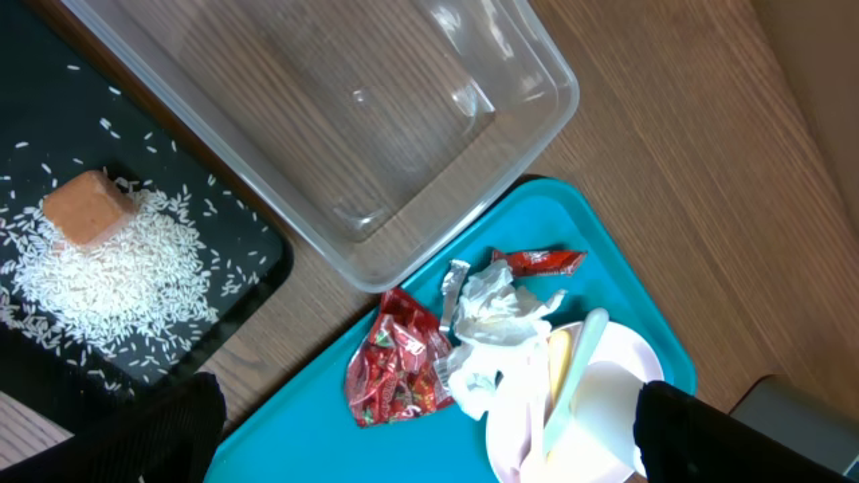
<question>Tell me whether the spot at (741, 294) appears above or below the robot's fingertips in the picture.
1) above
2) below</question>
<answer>1</answer>
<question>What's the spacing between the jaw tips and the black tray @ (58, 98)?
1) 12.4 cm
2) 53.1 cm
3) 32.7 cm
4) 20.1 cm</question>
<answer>3</answer>
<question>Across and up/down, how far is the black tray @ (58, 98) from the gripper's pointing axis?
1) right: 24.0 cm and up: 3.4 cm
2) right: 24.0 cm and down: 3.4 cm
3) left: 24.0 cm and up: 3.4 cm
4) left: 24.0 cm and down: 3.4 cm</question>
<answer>3</answer>
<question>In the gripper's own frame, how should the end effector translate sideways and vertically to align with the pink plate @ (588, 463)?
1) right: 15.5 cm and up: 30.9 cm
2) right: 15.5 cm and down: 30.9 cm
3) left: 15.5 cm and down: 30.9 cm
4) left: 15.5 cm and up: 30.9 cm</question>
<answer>2</answer>
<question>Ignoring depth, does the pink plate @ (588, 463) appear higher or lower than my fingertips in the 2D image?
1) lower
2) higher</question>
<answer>1</answer>
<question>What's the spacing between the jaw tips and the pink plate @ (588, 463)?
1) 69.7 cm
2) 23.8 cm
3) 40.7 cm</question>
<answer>3</answer>
